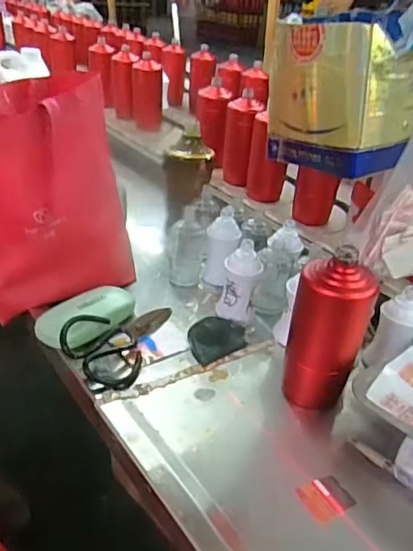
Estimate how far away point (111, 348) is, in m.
0.656
